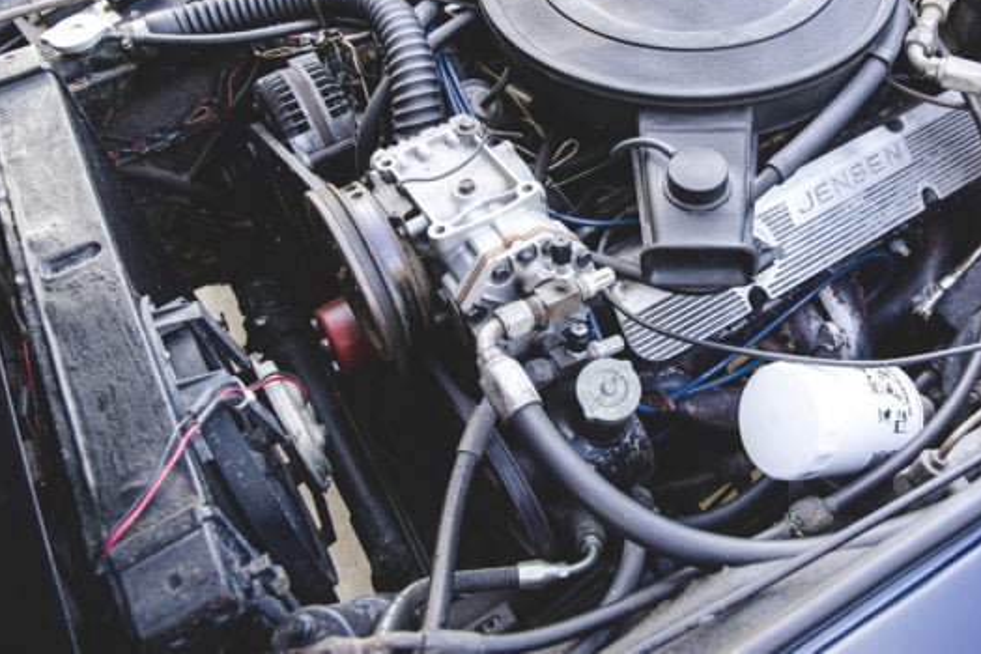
Verify: the black rubber hose at 634,512 has smaller depth from the camera than the blue wire at 778,324. Answer yes or no.
Answer:
Yes.
Verify: the radiator hose at 327,6 has smaller depth from the camera than the white oil filter. Answer yes or no.
Answer:
No.
Verify: the point at 195,92 has smaller depth from the camera than the point at 611,73. Answer yes or no.
Answer:
No.
